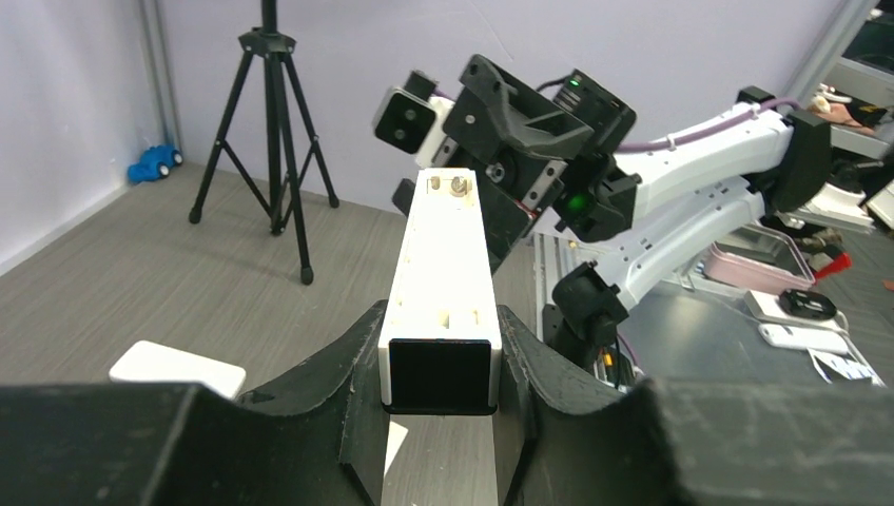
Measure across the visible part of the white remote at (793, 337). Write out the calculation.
True span ≈ 15.0 cm
Edges: (760, 334), (846, 343)
Apparent span = √((846 - 760)² + (343 - 334)²) = 86 px
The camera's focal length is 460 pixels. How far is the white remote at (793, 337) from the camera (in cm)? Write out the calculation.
Depth = focal length · true span / apparent span = 460 · 15.0 / 86 = 80.2 cm
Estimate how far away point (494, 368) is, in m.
0.11
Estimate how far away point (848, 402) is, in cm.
3.3
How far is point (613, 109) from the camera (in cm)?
36.1
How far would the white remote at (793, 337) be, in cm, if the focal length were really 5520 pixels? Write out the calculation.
Depth = focal length · true span / apparent span = 5520 · 15.0 / 86 = 962.8 cm
